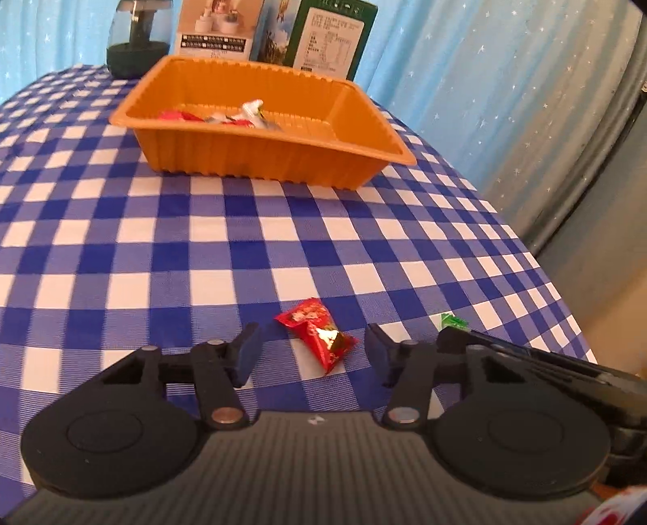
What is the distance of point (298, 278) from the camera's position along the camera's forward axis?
8.25 inches

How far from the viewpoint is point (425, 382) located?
73mm

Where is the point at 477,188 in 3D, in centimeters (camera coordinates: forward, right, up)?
(103.5, 63.0, 26.0)

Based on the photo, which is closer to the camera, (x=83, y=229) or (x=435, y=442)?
(x=435, y=442)

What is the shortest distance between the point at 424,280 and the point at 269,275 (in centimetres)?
13.1

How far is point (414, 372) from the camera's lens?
0.078m

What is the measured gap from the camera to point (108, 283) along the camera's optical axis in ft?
0.521

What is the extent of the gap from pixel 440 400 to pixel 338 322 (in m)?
0.088

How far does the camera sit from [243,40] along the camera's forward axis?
39.5 centimetres

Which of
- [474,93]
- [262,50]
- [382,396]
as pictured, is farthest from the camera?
[474,93]

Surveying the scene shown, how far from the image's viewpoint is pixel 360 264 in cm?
23.7

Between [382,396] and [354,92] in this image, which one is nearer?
[382,396]

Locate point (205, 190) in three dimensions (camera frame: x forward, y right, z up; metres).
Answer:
(0.244, -0.095, 0.056)

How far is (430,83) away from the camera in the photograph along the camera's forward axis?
0.711 metres

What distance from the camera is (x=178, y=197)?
22.9 cm

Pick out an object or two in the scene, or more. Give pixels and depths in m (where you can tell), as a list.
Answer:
- white box (220,28): 0.369 m
- green box (332,38): 0.370 m
- dark round jar (138,44): 0.373 m
- orange tray (364,141)
- red wrapped snack (318,333): 0.163 m
- blue checked tablecloth (161,250): 0.189 m

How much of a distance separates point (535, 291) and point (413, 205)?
7.29 inches

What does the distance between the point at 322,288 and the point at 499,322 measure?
0.171 meters
